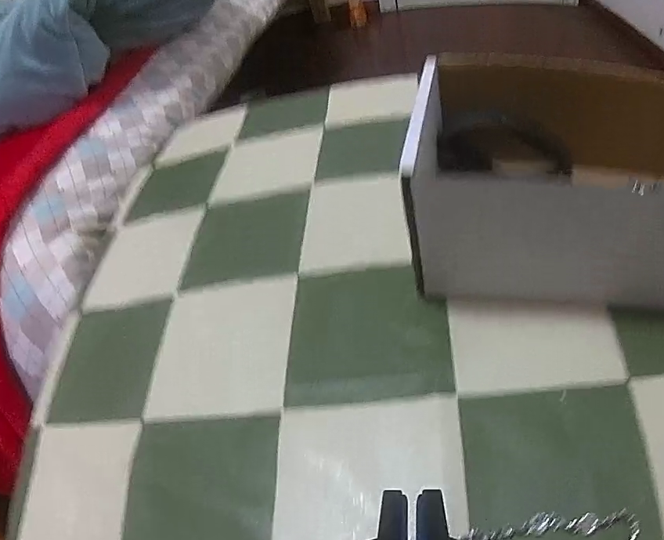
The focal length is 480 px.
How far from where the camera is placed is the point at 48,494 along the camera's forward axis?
19.9 centimetres

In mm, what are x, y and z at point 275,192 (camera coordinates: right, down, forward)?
(-38, -52, 317)

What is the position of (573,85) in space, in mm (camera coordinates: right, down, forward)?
(130, -114, 237)

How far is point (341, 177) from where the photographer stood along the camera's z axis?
31.2 centimetres

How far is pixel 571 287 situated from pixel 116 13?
591 millimetres

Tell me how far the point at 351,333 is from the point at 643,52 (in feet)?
6.02

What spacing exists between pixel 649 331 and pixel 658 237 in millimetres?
50

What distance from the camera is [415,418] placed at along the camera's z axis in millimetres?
184

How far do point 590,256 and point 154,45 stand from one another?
684mm

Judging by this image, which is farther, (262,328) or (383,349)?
(262,328)

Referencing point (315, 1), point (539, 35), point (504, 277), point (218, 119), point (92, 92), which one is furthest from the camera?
point (315, 1)

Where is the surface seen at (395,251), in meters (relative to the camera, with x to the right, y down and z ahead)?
(0.033, -0.010, 0.252)

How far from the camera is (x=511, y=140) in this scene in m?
0.25

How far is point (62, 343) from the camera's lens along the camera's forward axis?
27.3cm

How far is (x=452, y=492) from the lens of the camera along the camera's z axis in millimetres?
158

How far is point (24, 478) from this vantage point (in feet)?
0.69

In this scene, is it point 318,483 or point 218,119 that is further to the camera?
point 218,119

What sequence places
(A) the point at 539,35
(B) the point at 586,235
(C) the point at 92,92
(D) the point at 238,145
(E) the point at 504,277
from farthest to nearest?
(A) the point at 539,35 > (C) the point at 92,92 > (D) the point at 238,145 > (E) the point at 504,277 > (B) the point at 586,235

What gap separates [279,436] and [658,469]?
0.16 m

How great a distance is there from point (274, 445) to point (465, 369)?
0.287 feet

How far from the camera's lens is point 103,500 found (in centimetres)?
19.0

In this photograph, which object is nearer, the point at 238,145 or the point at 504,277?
the point at 504,277

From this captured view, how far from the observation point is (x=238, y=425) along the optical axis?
20.1 centimetres
